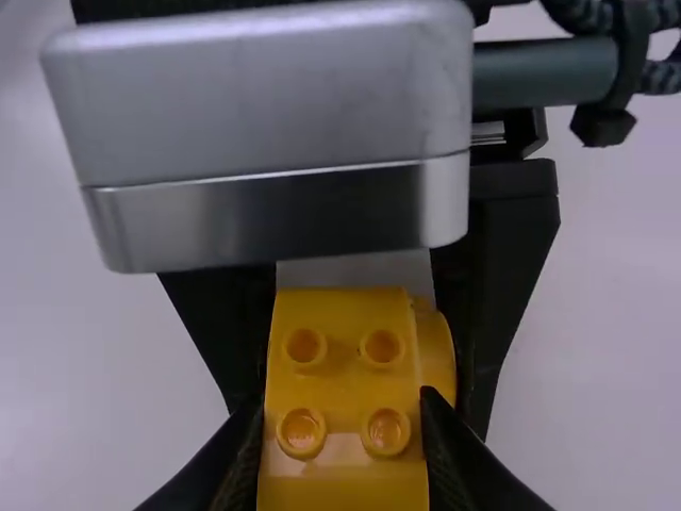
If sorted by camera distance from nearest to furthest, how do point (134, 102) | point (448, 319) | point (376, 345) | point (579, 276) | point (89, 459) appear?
point (134, 102), point (376, 345), point (448, 319), point (89, 459), point (579, 276)

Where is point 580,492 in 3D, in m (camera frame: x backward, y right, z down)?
(-0.127, 0.074, 0.072)

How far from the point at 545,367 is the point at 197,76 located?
146mm

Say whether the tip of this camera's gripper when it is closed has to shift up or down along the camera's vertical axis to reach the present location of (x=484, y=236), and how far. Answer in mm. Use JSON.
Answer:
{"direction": "up", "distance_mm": 40}

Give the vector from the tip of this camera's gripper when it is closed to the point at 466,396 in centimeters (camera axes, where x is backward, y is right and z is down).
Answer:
(-1.6, 3.3, 0.1)

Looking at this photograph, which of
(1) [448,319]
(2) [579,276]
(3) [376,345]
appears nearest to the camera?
(3) [376,345]

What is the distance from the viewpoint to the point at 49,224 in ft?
0.634

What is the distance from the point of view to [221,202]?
6.3 centimetres

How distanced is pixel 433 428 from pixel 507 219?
4.7 centimetres

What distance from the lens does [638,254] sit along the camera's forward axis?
0.173 metres

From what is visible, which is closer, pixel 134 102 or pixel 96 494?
pixel 134 102

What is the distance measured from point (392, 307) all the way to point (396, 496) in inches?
1.55

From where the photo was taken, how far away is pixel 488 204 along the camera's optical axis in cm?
9.1

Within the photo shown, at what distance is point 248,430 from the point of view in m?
0.075

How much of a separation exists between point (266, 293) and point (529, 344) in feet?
0.330

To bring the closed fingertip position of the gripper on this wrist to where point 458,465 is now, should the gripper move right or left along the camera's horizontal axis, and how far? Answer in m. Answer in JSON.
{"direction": "right", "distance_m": 0.017}

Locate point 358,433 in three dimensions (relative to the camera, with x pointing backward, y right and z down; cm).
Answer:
(-8.3, 0.3, 3.4)

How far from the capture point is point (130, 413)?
0.478ft

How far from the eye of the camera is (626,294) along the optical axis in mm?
163

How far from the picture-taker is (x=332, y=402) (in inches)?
3.37

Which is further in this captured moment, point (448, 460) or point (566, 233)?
point (566, 233)

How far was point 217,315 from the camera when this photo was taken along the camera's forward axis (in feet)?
0.345

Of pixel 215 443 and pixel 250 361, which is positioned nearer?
pixel 215 443

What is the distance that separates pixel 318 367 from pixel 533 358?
3.86 inches

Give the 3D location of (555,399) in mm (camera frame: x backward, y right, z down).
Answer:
(-143, 74, 48)

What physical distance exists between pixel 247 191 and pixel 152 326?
12.3 centimetres

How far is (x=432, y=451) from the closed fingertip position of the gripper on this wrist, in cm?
2.3
